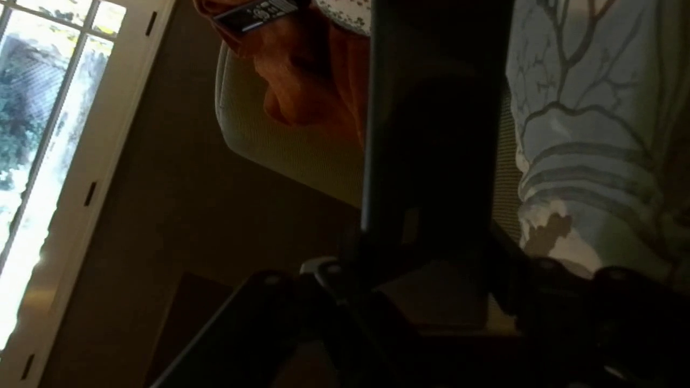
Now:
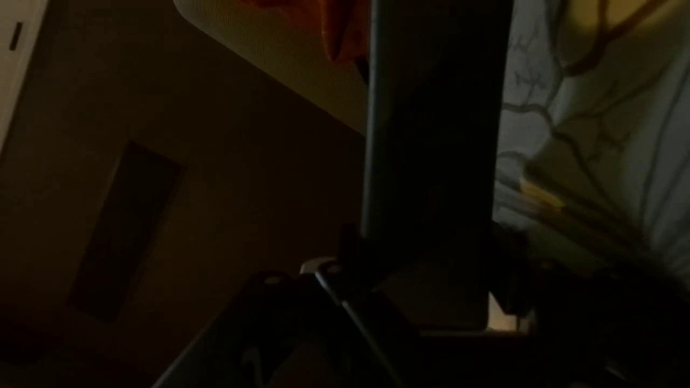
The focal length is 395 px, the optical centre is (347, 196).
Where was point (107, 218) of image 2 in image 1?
[162, 354]
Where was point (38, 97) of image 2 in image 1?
[104, 244]
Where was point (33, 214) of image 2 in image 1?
[93, 359]
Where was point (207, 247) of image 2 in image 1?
hidden
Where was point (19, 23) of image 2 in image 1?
[94, 183]
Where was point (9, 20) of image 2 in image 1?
[86, 181]
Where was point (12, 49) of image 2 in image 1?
[86, 205]
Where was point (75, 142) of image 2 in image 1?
[135, 281]
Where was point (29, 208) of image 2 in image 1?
[90, 353]
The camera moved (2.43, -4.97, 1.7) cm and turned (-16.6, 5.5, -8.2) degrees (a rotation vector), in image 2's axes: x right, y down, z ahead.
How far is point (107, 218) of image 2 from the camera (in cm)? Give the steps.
Same point in image 1: (162, 354)
Lens distortion: small
Corrected for the turn = (162, 354) rotated by (16.6, -5.5, 8.2) degrees = (114, 207)
Disparity in y = 207 − 218 = -11 px
Pixels from centre = 207 − 196 = 11 px
Depth = (focal length × move down − pixels from centre × move ahead) ÷ disparity = (395 × (-4.97) − 11 × 1.7) ÷ (-11) = (-1963.15 − 18.7) ÷ (-11) = -1981.85 ÷ (-11) = 180.2 cm
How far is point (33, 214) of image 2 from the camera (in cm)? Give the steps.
Same point in image 1: (93, 359)
Lens distortion: small
Corrected for the turn = (93, 359) rotated by (16.6, -5.5, 8.2) degrees = (41, 203)
Disparity in y = 203 − 214 = -11 px
Pixels from centre = 203 − 196 = 7 px
Depth = (focal length × move down − pixels from centre × move ahead) ÷ disparity = (395 × (-4.97) − 7 × 1.7) ÷ (-11) = (-1963.15 − 11.9) ÷ (-11) = -1975.05 ÷ (-11) = 179.5 cm
